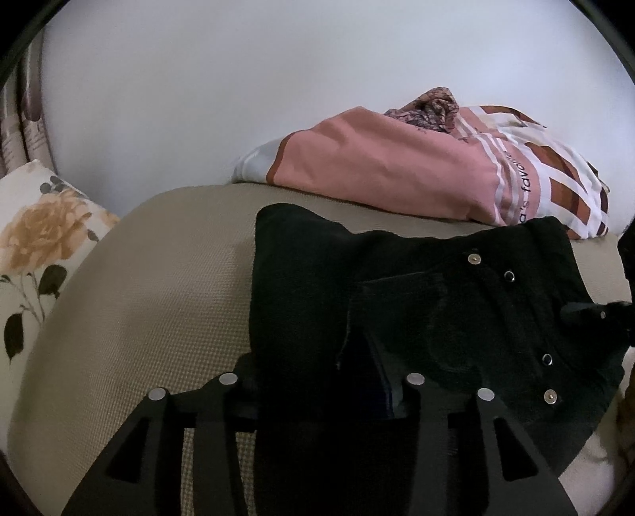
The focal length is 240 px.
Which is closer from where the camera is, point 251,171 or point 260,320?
point 260,320

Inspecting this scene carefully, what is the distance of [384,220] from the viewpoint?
25.5 centimetres

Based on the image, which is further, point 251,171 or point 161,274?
point 251,171

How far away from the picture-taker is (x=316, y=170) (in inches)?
10.97

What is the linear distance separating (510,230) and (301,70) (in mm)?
363

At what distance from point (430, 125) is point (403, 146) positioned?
0.302ft

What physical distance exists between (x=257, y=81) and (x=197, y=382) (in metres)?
0.412

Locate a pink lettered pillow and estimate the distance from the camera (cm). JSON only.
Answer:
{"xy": [396, 166], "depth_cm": 23.4}

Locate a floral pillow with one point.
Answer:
(35, 238)

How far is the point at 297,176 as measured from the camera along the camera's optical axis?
29.2cm

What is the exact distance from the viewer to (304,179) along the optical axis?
28.8 cm

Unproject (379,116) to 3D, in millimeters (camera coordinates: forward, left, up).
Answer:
(240, -72, 178)

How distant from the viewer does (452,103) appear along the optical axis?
0.836 feet

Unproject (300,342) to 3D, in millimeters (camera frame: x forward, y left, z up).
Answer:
(107, 8, -34)

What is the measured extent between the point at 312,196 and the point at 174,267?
0.594ft

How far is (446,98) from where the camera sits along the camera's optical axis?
255 mm

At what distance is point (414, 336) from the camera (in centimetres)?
12.1

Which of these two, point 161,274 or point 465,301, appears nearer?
point 465,301

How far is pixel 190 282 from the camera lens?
19.1 centimetres

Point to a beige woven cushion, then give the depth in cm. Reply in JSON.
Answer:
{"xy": [151, 301], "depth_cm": 17.3}
